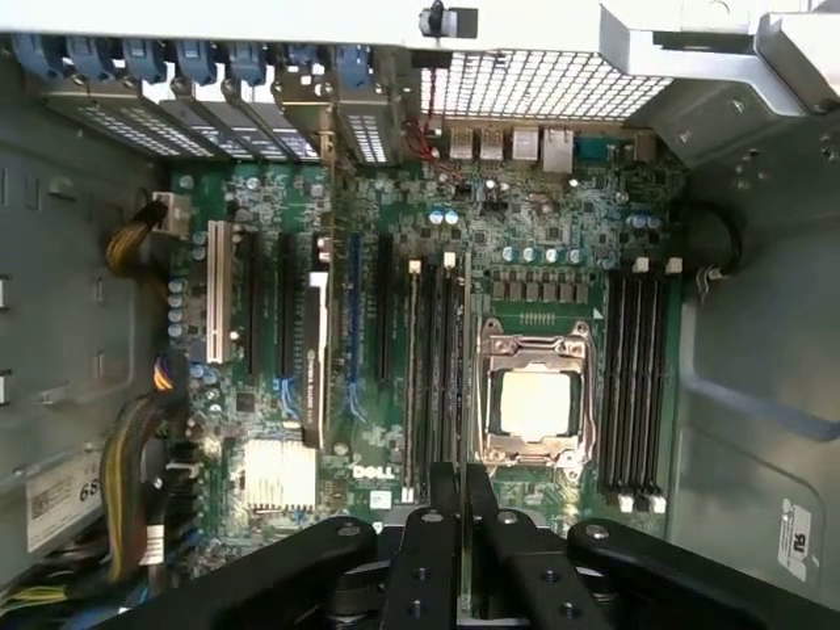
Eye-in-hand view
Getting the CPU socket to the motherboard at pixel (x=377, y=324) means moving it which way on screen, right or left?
left
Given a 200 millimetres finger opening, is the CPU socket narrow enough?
yes
